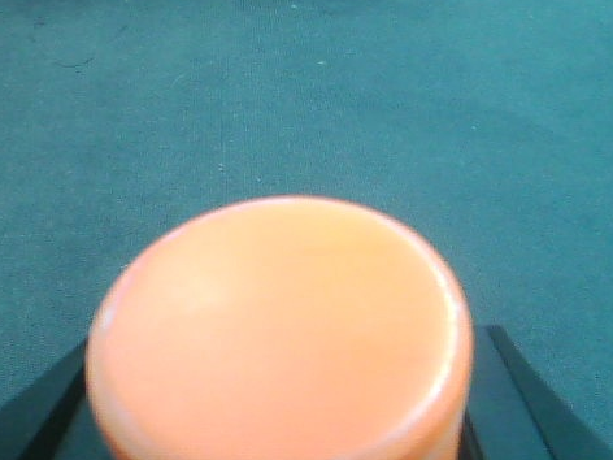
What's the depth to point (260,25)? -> I'd estimate 28.0 inches.
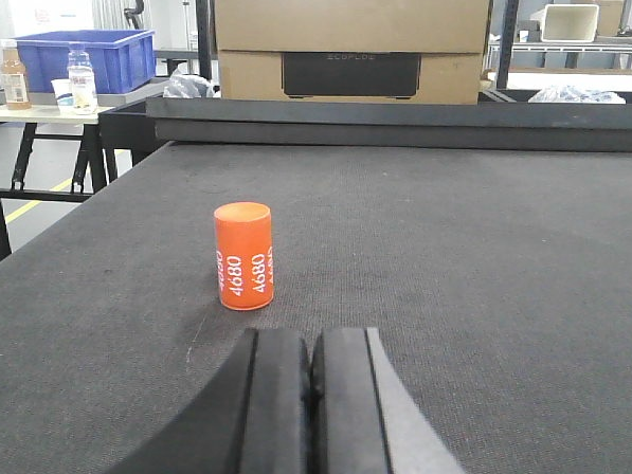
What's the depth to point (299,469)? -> I'd estimate 2.9 inches.
